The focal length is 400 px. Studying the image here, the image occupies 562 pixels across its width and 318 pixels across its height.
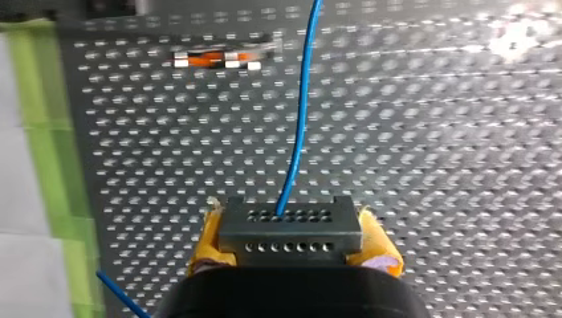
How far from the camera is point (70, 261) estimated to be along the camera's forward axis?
17.10 inches

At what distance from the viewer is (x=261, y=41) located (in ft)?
1.09

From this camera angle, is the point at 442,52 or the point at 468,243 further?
the point at 468,243

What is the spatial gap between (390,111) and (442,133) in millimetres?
47

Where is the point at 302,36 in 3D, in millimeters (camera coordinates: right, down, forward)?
(16, -110, 328)

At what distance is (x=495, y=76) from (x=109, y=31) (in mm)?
323

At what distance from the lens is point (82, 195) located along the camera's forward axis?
40.6cm

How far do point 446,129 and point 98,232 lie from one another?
35.3cm

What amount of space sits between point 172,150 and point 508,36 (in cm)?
29.7

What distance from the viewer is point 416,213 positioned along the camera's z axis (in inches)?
14.37

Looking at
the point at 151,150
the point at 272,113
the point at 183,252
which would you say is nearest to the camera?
the point at 272,113

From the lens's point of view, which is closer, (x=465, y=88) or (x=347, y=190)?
(x=465, y=88)

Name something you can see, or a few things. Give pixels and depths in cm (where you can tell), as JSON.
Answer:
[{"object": "cable", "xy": [300, 113]}, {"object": "table", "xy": [430, 133], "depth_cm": 33.8}, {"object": "connector", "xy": [289, 229]}]

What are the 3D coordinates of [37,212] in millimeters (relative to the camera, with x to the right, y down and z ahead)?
(-257, 45, 421)

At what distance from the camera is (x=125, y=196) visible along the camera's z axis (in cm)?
39.9

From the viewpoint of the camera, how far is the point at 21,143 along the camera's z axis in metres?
0.40

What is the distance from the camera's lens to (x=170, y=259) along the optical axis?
415 mm

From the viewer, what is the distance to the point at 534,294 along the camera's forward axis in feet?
1.22
